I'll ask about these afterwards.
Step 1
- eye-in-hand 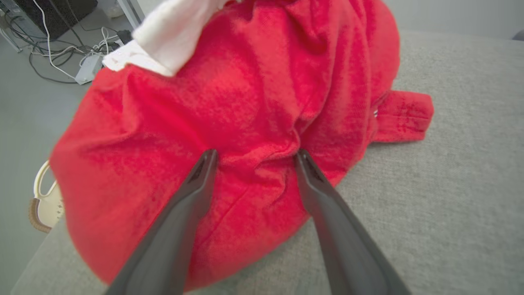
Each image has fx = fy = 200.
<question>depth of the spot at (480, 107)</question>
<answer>That's 5.2 inches.</answer>
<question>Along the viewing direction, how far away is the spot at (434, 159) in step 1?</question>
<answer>About 4.6 inches from the camera.</answer>
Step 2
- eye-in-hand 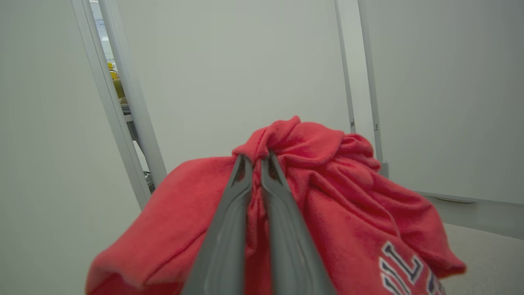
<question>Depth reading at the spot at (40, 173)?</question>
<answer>Looks like 14.1 inches.</answer>
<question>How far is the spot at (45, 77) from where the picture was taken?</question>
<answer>It's 14.2 inches away.</answer>
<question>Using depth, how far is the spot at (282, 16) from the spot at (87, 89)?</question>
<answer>Looks like 27.3 inches.</answer>
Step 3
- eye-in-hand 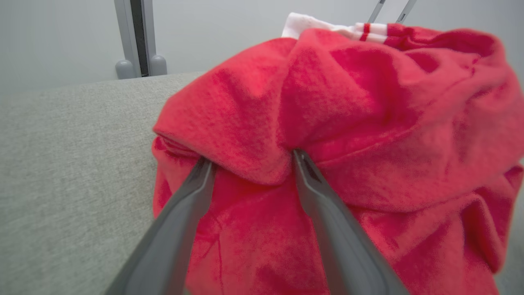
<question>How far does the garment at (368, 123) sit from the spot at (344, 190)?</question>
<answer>The distance is about 1.3 inches.</answer>
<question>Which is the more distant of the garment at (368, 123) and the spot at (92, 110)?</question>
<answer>The spot at (92, 110) is further.</answer>
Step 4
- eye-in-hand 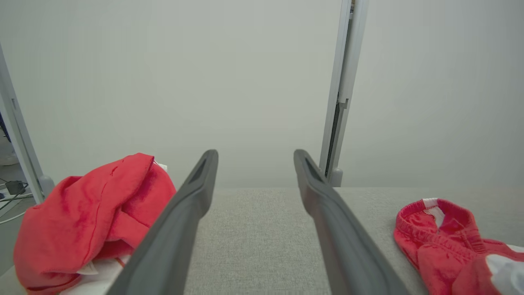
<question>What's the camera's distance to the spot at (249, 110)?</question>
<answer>25.5 inches or so.</answer>
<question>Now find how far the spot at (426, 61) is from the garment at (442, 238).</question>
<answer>They're about 25.4 inches apart.</answer>
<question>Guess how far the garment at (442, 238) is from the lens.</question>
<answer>9.2 inches or so.</answer>
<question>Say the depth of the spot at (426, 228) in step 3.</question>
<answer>The camera is 3.4 inches from the spot at (426, 228) in step 3.</answer>
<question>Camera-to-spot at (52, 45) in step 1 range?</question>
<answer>Estimated at 45.4 inches.</answer>
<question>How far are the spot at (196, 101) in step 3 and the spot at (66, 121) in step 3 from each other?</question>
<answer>Close to 6.0 inches.</answer>
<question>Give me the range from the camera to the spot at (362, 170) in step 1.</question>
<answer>4.7 inches from the camera.</answer>
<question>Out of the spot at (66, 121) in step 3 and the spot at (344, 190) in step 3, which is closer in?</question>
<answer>The spot at (344, 190) in step 3, I think.</answer>
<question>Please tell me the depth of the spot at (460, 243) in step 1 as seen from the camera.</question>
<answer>3.6 inches, roughly.</answer>
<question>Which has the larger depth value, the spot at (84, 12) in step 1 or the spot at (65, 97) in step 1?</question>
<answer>Probably the spot at (84, 12) in step 1.</answer>
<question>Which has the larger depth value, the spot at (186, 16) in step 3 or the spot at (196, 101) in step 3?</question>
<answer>Farther: the spot at (186, 16) in step 3</answer>
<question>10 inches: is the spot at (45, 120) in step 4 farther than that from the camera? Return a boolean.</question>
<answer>true</answer>
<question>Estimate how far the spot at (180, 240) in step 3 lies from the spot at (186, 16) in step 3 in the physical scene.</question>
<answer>Roughly 23.4 inches.</answer>
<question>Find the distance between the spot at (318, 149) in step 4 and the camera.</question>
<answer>The depth is 28.1 inches.</answer>
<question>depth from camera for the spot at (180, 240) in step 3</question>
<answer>About 2.6 inches.</answer>
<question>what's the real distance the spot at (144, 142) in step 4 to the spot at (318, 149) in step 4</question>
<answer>Estimated: 23.5 inches.</answer>
